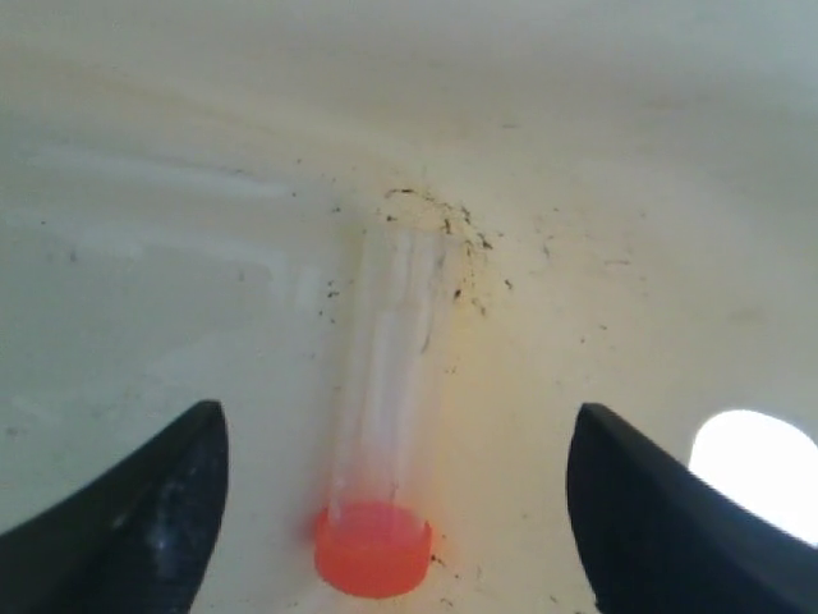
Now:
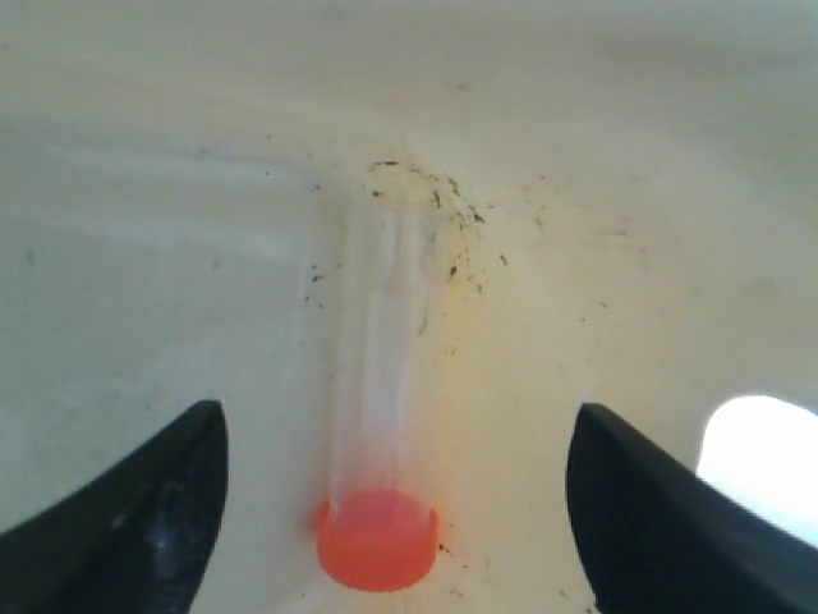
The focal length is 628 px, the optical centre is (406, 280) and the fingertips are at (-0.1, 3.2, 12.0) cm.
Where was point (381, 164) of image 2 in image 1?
[397, 191]
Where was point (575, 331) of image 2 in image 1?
[575, 352]
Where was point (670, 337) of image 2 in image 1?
[666, 356]
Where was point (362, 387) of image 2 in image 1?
[366, 399]
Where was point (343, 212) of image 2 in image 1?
[357, 234]
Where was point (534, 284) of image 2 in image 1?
[538, 307]
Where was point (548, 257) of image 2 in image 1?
[553, 283]
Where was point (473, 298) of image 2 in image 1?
[476, 320]
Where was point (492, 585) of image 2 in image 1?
[484, 593]
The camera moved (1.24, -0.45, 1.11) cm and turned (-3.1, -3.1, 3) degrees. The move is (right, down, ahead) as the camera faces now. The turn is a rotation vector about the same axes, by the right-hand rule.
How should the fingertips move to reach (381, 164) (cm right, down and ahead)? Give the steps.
Same point in image 1: (397, 191)
Lens distortion: small
Without the rotation = (397, 191) rotated by (3.1, 3.1, -3) degrees = (425, 156)
Parallax in x = 425 - 381 = 44 px
Pixels from centre = 425 - 406 = 19 px
Depth = (focal length * move right - pixels from centre * move ahead) / parallax = (628 * 1.24 - 19 * 1.11) / 44 = (778.72 - 21.09) / 44 = 757.63 / 44 = 17.2 cm
Right of the camera = (x - centre x) * depth / focal length = (381 - 406) * 17.2 / 628 = -0.7 cm
Down from the camera = (y - centre y) * depth / focal length = (164 - 280) * 17.2 / 628 = -3.2 cm
From the fingertips = (right, down, depth) - fingertips = (-0.7, -3.2, 17.2) - (-0.1, 3.2, 12.0) = (-0.6, -6.4, 5.2) cm
Between the fingers? no
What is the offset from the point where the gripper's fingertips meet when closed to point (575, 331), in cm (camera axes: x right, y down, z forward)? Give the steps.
Same point in image 1: (575, 352)
Lens distortion: small
Without the rotation = (575, 352) rotated by (3.1, 3.1, -3) degrees = (614, 309)
Parallax in x = 614 - 575 = 39 px
Pixels from centre = 614 - 406 = 208 px
Depth = (focal length * move right - pixels from centre * move ahead) / parallax = (628 * 1.24 - 208 * 1.11) / 39 = (778.72 - 230.88) / 39 = 547.84 / 39 = 14.0 cm
Right of the camera = (x - centre x) * depth / focal length = (575 - 406) * 14.0 / 628 = 3.8 cm
Down from the camera = (y - centre y) * depth / focal length = (331 - 280) * 14.0 / 628 = 1.1 cm
From the fingertips = (right, down, depth) - fingertips = (3.8, 1.1, 14.0) - (-0.1, 3.2, 12.0) = (3.9, -2.1, 2.0) cm
Between the fingers? no
